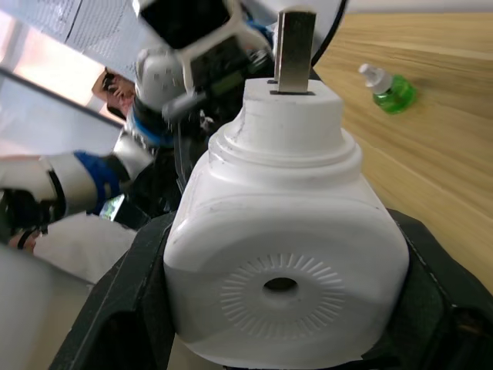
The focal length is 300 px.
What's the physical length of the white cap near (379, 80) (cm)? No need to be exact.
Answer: approx. 4 centimetres
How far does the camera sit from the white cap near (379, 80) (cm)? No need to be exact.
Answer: approx. 36 centimetres
